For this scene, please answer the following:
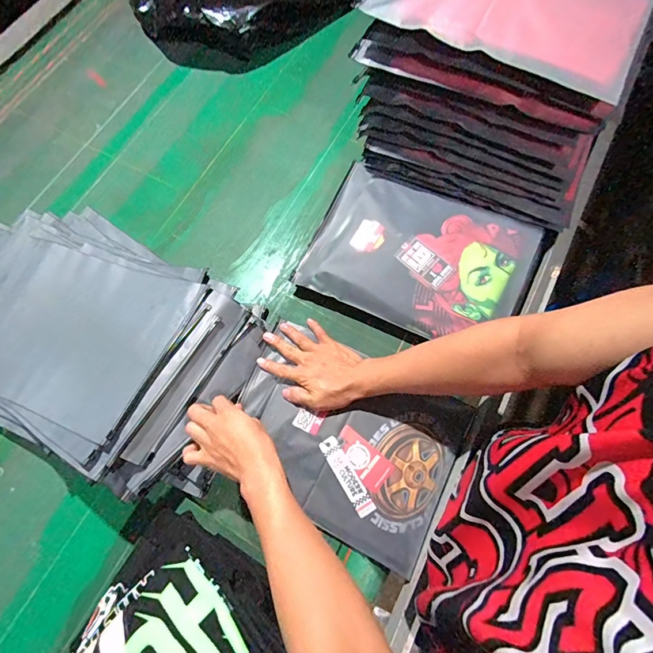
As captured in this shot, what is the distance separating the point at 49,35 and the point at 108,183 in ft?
1.819

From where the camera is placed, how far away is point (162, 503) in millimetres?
554

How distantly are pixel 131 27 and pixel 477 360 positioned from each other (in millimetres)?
1094

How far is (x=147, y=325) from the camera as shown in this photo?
57.8 cm

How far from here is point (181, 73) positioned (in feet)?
2.709

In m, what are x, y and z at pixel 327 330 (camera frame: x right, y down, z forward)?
(0.001, 0.007, 0.641)

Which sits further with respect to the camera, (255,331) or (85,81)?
(85,81)

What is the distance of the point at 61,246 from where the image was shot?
2.188 ft

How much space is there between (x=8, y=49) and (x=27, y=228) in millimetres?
606

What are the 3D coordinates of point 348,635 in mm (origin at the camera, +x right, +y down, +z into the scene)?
(19, 270, 334)

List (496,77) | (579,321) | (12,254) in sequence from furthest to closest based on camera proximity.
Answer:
(12,254) → (496,77) → (579,321)

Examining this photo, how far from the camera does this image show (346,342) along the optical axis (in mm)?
641

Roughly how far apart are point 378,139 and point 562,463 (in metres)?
0.539

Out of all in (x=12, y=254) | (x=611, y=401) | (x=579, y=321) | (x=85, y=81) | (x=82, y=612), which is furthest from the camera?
(x=85, y=81)

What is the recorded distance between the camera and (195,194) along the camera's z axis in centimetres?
74.9

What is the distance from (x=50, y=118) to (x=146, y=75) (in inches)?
8.97

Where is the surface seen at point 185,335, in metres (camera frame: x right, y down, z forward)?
(-0.204, 0.013, 0.553)

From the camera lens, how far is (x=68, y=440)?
0.503m

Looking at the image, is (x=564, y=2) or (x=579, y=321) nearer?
(x=579, y=321)

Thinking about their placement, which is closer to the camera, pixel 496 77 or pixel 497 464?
pixel 497 464

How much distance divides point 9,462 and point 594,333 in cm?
80.3

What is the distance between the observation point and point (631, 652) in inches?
7.12

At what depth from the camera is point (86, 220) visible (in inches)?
27.71
